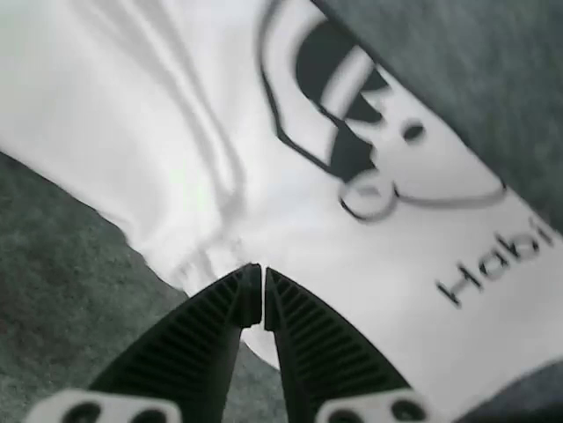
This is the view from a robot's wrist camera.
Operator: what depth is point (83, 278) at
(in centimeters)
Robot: 20.2 cm
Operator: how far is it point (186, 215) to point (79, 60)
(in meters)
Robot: 0.078 m
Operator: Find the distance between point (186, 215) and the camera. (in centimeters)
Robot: 19.0 cm
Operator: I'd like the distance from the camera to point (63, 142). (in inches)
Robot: 6.9 in
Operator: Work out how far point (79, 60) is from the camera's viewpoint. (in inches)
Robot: 6.4 in
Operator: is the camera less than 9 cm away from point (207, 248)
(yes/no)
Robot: no
